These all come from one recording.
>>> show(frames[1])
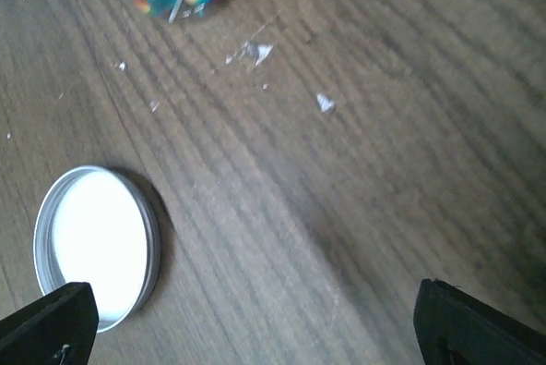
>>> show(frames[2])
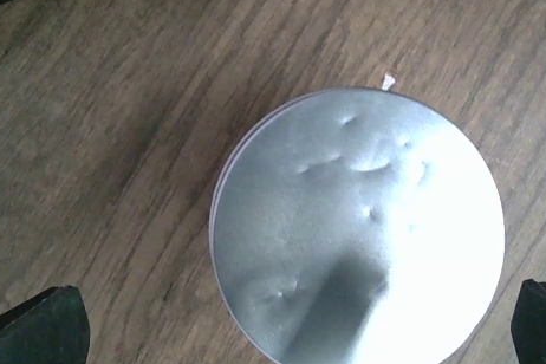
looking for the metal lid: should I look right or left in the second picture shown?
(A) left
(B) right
B
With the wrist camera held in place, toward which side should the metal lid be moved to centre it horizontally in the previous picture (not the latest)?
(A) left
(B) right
B
